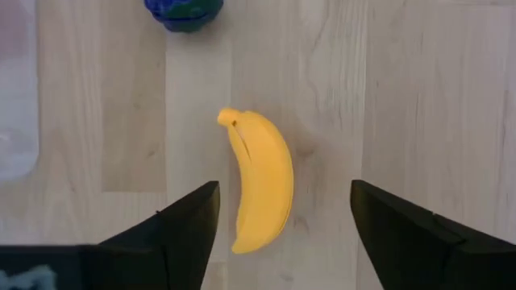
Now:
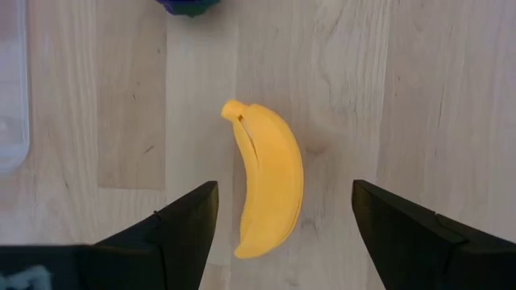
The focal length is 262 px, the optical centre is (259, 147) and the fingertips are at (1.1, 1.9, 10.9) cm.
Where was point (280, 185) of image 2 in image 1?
[272, 184]
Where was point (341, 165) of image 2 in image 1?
[328, 165]
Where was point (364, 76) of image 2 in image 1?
[347, 83]
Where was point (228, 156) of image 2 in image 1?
[224, 159]
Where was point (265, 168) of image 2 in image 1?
[258, 168]
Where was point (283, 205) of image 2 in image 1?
[275, 202]
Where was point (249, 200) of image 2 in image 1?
[244, 200]
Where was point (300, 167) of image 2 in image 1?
[290, 167]
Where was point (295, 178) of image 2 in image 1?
[286, 178]
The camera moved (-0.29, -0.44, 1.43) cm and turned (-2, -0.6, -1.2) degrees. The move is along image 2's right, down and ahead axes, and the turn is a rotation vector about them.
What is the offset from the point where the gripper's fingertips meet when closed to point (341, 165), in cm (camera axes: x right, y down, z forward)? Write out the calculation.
Same point in image 1: (328, 165)
Lens distortion: small
Corrected for the turn = (328, 165) rotated by (2, 0.6, 1.2) degrees = (331, 157)
Disparity in x = 331 - 341 = -10 px
Pixels from centre = 331 - 259 = 72 px
Depth = (focal length * move right - pixels from centre * move ahead) / disparity = (262 * (-0.29) - 72 * 1.43) / (-10) = (-75.98 - 102.96) / (-10) = -178.94 / (-10) = 17.9 cm
Right of the camera = (x - centre x) * depth / focal length = (341 - 259) * 17.9 / 262 = 5.6 cm
Down from the camera = (y - centre y) * depth / focal length = (165 - 147) * 17.9 / 262 = 1.2 cm
Offset = (right, down, depth) - fingertips = (5.6, 1.2, 17.9) - (1.1, 1.9, 10.9) = (4.5, -0.7, 7.0) cm
Between the fingers? no
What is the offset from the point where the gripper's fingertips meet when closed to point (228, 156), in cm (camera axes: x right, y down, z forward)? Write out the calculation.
Same point in image 1: (224, 159)
Lens distortion: small
Corrected for the turn = (224, 159) rotated by (2, 0.6, 1.2) degrees = (227, 149)
Disparity in y = 149 - 156 = -7 px, too small to triangulate
Estimated depth ≈ 17.2 cm
Right of the camera = (x - centre x) * depth / focal length = (228 - 259) * 17.2 / 262 = -2.0 cm
Down from the camera = (y - centre y) * depth / focal length = (156 - 147) * 17.2 / 262 = 0.6 cm
Offset = (right, down, depth) - fingertips = (-2.0, 0.6, 17.2) - (1.1, 1.9, 10.9) = (-3.1, -1.3, 6.3) cm
Between the fingers? no
